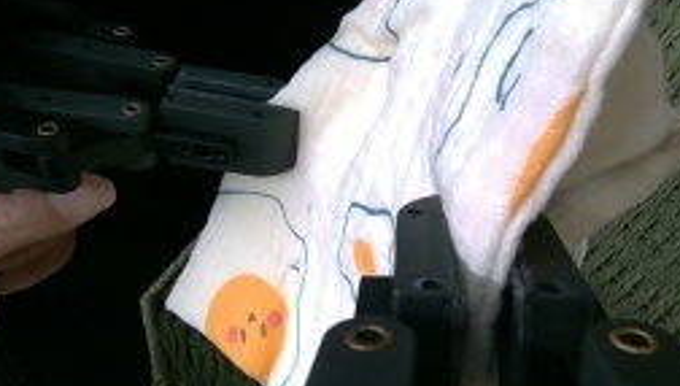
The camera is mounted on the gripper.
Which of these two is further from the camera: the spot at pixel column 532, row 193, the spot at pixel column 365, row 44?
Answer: The spot at pixel column 365, row 44
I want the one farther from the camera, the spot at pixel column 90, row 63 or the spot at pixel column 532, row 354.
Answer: The spot at pixel column 90, row 63
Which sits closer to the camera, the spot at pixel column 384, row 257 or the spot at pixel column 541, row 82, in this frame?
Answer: The spot at pixel column 541, row 82
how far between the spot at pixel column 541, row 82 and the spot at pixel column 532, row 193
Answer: 1.5 cm
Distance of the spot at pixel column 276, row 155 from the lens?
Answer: 18.7 cm
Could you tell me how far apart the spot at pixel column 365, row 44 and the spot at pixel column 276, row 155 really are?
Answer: 4.5 cm
